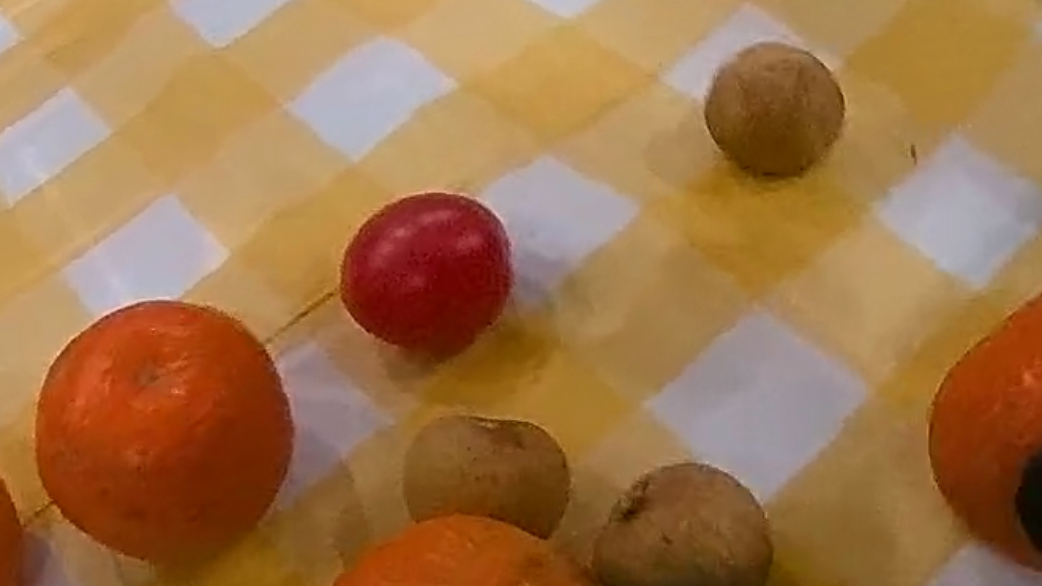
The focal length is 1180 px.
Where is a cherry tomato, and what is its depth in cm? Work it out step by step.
Pixel: (428, 262)
Edges: (350, 244), (507, 297)
Size in pixels = sqrt((507 - 350)^2 + (297 - 244)^2) = 166 px
Physical size: about 3.0 cm
Depth = focal length * physical size / size in pixels = 1180 * 3.0 / 166 = 21.3 cm
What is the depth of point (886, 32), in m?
0.24
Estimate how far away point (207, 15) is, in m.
0.29
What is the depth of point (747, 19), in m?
0.26
